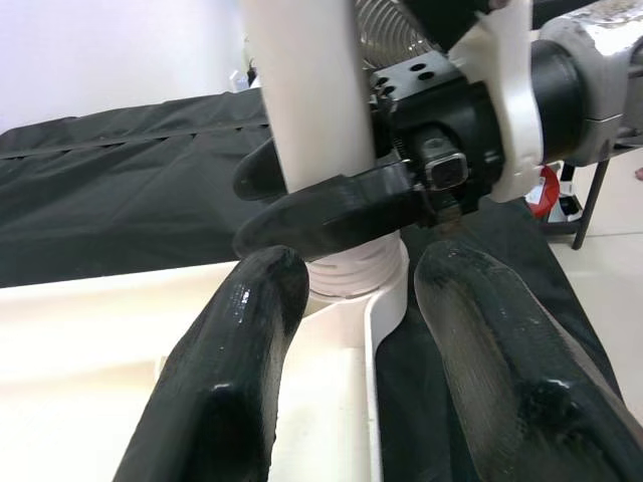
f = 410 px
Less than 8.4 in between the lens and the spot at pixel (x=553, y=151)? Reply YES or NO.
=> YES.
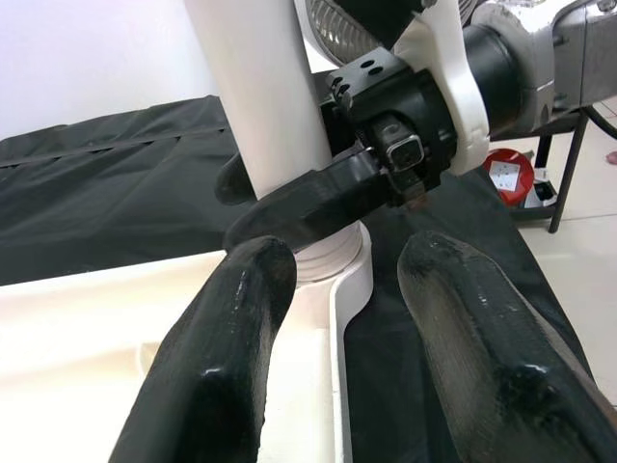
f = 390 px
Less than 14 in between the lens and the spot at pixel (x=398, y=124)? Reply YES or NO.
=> YES.
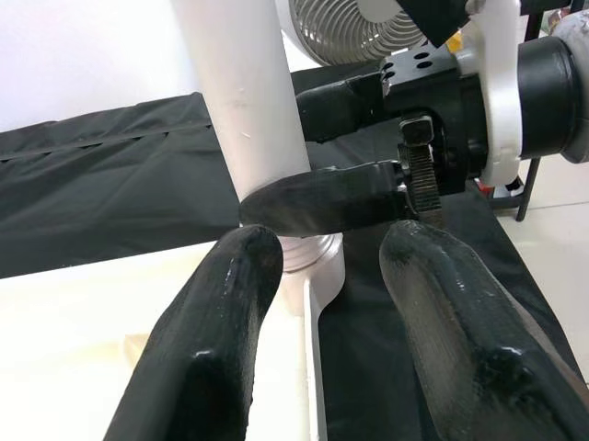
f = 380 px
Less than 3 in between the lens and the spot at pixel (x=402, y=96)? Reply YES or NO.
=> NO.
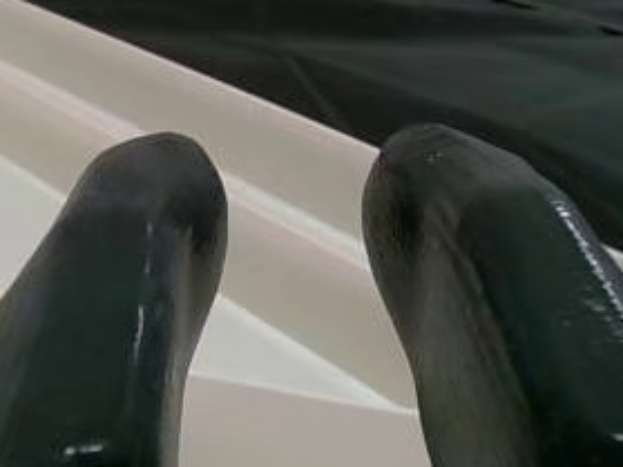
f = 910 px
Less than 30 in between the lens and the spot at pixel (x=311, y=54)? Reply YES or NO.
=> YES.
